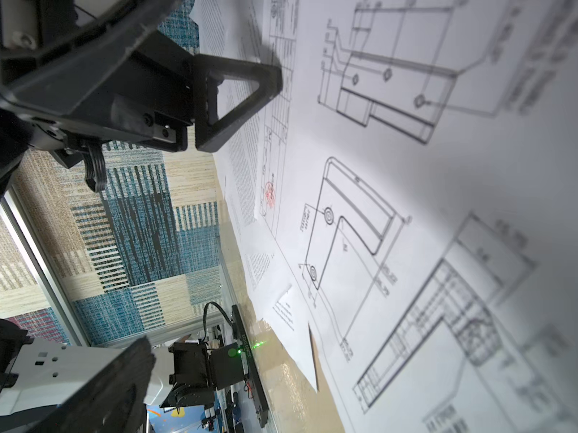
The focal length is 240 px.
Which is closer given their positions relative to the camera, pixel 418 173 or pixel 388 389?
pixel 418 173

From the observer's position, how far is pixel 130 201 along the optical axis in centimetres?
54.6

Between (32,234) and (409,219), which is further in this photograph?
(32,234)

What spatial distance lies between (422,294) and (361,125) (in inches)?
2.42

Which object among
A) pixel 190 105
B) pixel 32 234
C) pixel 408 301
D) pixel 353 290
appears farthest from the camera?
pixel 32 234

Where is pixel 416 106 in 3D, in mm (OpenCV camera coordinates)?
(37, -31, 75)

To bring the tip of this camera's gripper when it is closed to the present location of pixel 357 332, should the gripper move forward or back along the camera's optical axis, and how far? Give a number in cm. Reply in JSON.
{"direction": "forward", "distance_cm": 3.2}

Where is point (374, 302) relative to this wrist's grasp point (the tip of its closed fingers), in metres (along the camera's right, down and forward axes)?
(0.046, -0.014, 0.016)

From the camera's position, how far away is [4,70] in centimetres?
8.9

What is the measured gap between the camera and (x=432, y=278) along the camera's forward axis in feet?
0.273

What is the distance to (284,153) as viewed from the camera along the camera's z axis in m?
0.164

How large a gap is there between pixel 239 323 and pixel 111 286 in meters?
0.404

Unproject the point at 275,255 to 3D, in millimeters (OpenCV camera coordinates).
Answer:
(-13, 32, 219)

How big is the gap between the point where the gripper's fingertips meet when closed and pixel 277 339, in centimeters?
18.3

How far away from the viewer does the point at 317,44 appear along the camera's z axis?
0.111m

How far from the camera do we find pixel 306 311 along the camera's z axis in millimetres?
179

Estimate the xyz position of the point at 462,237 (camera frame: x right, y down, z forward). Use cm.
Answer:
(4.8, 0.6, 7.2)

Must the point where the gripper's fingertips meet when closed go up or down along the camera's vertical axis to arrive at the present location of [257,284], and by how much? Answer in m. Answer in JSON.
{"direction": "down", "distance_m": 0.032}

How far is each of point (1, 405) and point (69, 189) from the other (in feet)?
1.230

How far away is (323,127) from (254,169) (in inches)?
4.90

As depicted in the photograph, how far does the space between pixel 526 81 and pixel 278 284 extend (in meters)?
0.203

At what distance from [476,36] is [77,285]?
81.6 centimetres

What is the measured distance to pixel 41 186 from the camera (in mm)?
459

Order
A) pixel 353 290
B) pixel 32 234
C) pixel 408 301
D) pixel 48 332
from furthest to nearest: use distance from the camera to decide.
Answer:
pixel 48 332 > pixel 32 234 > pixel 353 290 > pixel 408 301

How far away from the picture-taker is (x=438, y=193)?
0.247 ft

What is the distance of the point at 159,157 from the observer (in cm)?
53.0

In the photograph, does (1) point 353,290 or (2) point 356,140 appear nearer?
(2) point 356,140
